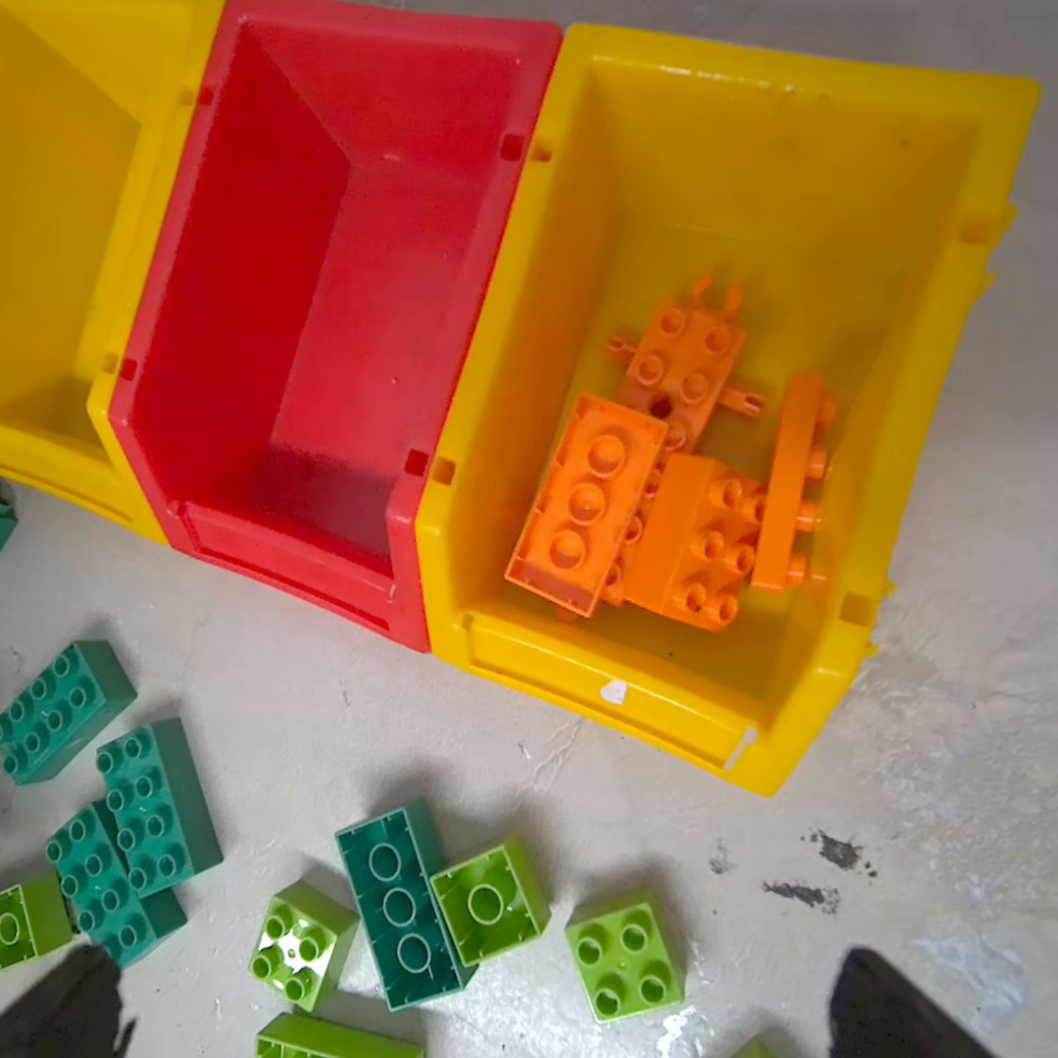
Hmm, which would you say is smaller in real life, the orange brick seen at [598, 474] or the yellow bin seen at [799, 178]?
the orange brick

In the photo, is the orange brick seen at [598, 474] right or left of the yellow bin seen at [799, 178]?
left

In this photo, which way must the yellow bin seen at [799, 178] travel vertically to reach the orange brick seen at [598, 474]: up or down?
down

